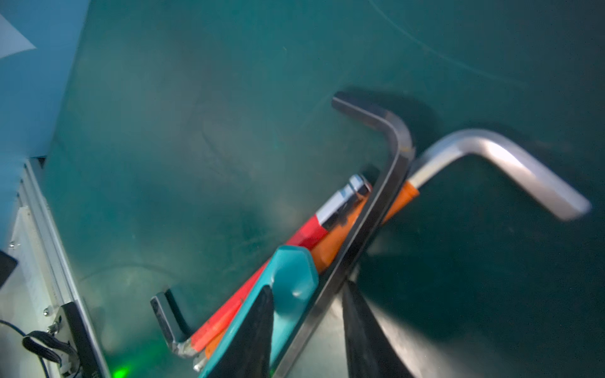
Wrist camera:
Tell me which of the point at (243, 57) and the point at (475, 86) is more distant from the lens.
The point at (243, 57).
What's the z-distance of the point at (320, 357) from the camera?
Approximately 111 mm.
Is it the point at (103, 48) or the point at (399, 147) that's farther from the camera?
The point at (103, 48).
